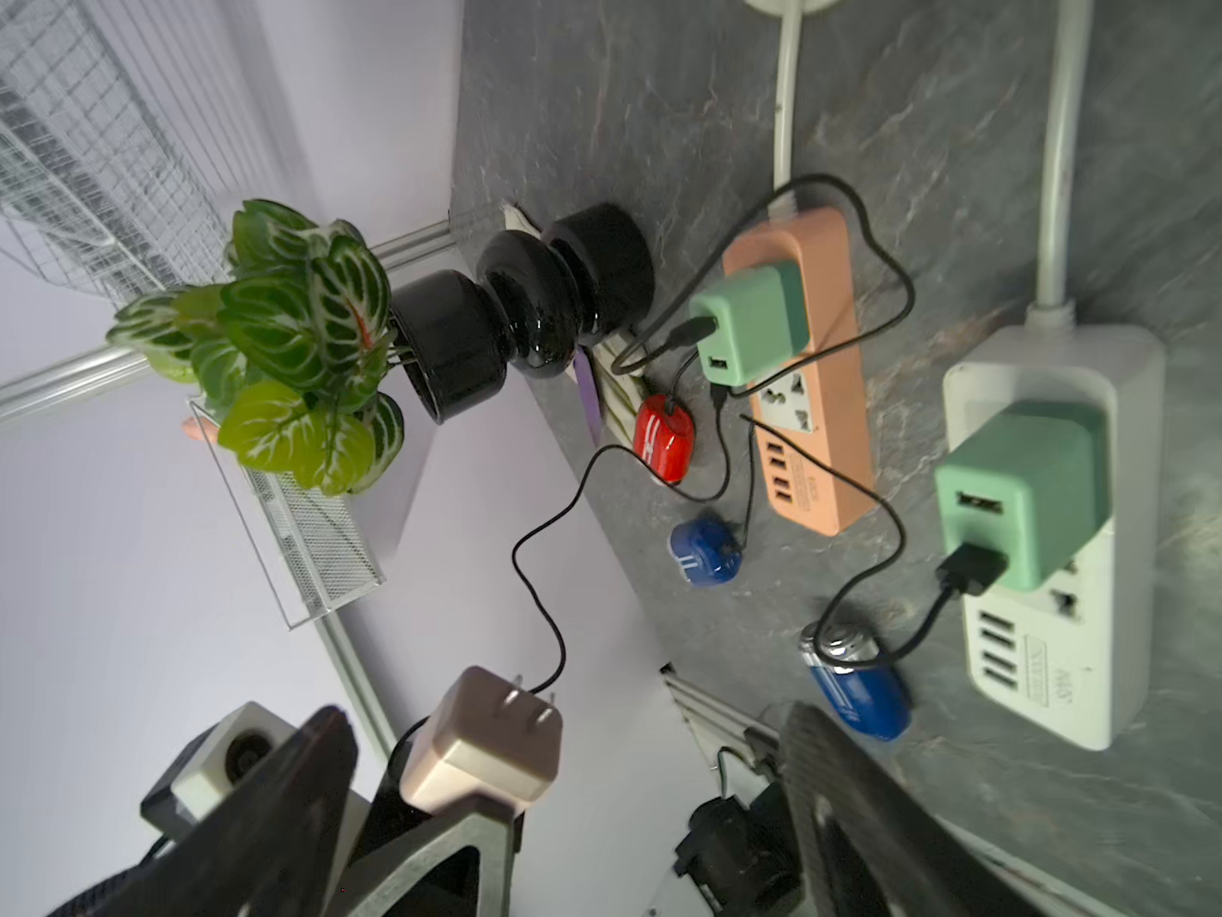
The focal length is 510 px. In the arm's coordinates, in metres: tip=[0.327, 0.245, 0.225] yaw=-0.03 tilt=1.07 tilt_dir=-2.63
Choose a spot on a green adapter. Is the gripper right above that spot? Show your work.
Green adapter: pixel (1025, 479)
Where the gripper would land: (1136, 305)
Offset right in the picture ≈ 0.015 m (as if seen from straight overhead; perspective puts the point's pixel left of the landing spot)
Offset up in the picture ≈ -0.016 m
Picture right, in the arm's axes = (cos(yaw), sin(yaw)) = (cos(-0.03), sin(-0.03)) = (1.000, -0.030)
Picture up, in the arm's axes = (-sin(yaw), cos(yaw)) = (0.030, 1.000)
Move = offset right × picture right + offset up × picture up = 0.015 × (1.000, -0.030) + (-0.016) × (0.030, 1.000) = (0.015, -0.016) m
New position = tip + move = (0.327, 0.245) + (0.015, -0.016) = (0.342, 0.229) m
Distance to move = √(0.015² + (-0.016)²) = 0.022 m
Lined up (within 0.02 m)? 0.022 ≥ 0.02, so no
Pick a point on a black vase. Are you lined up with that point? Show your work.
Black vase: pixel (561, 288)
Where the gripper would land: (1136, 305)
Offset right in the picture ≈ -0.229 m
Offset up in the picture ≈ -0.112 m (as if seen from straight overhead; perspective puts the point's pixel above the landing spot)
Picture right, in the arm's axes = (cos(yaw), sin(yaw)) = (cos(-0.03), sin(-0.03)) = (1.000, -0.030)
Picture up, in the arm's axes = (-sin(yaw), cos(yaw)) = (0.030, 1.000)
Move = offset right × picture right + offset up × picture up = -0.229 × (1.000, -0.030) + (-0.112) × (0.030, 1.000) = (-0.232, -0.105) m
New position = tip + move = (0.327, 0.245) + (-0.232, -0.105) = (0.095, 0.140) m
Distance to move = √((-0.232)² + (-0.105)²) = 0.255 m
Lined up (within 0.02 m)? 0.255 ≥ 0.02, so no
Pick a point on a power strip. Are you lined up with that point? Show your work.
Power strip: pixel (1060, 641)
Where the gripper would land: (1136, 305)
Offset right in the picture ≈ 0.064 m (as if seen from straight overhead; perspective puts the point's pixel left of the landing spot)
Offset up in the picture ≈ -0.095 m
Picture right, in the arm's axes = (cos(yaw), sin(yaw)) = (cos(-0.03), sin(-0.03)) = (1.000, -0.030)
Picture up, in the arm's axes = (-sin(yaw), cos(yaw)) = (0.030, 1.000)
Move = offset right × picture right + offset up × picture up = 0.064 × (1.000, -0.030) + (-0.095) × (0.030, 1.000) = (0.061, -0.097) m
New position = tip + move = (0.327, 0.245) + (0.061, -0.097) = (0.388, 0.148) m
Distance to move = √(0.061² + (-0.097)²) = 0.115 m
Lined up (within 0.02 m)? 0.115 ≥ 0.02, so no
